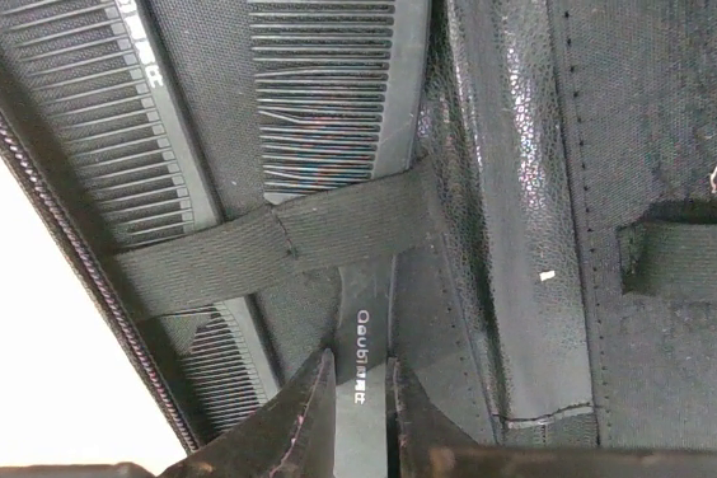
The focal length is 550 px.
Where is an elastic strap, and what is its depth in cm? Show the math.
Pixel: (268, 248)
Endpoints: (126, 287), (423, 204)
Size in the image = sqrt((423 - 126)**2 + (287 - 204)**2) = 308 px
True size ~ 7.4 cm
Distance = focal length * true size / size in the image = 550 * 7.4 / 308 = 13.2 cm
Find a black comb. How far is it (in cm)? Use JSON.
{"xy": [365, 291], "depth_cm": 13.7}
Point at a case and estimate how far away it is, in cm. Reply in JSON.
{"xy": [715, 153], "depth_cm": 11.1}
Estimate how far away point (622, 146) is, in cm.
11.6
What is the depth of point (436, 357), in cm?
15.0
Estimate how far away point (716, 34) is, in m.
0.100
